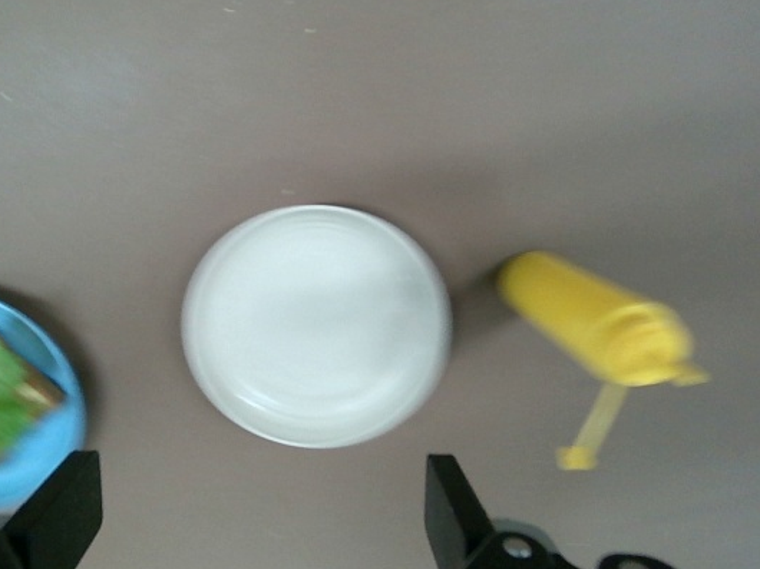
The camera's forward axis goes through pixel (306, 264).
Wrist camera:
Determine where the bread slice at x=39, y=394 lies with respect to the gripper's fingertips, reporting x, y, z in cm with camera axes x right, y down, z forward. (-20.2, 4.4, 27.6)
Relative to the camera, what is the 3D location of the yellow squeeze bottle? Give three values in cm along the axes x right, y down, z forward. (17.3, 4.0, 29.8)
